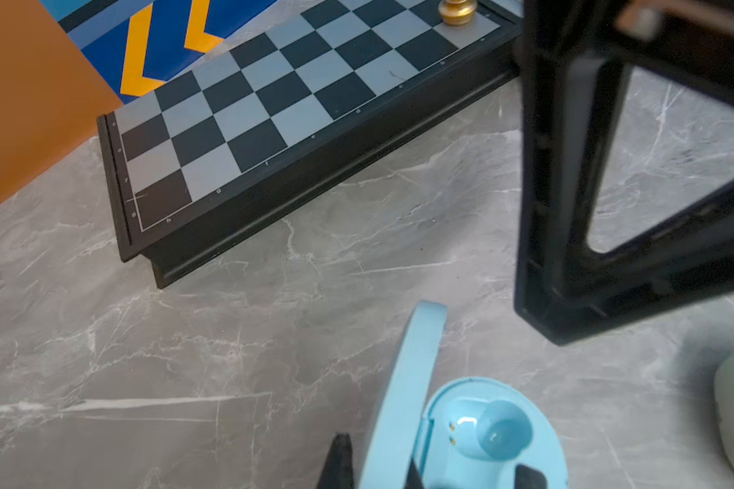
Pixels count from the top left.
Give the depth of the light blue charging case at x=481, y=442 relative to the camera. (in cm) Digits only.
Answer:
11
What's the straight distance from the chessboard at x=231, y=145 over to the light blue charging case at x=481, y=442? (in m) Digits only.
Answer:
0.24
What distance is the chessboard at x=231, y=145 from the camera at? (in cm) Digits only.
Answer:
28
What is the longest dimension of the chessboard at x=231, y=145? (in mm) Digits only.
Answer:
273
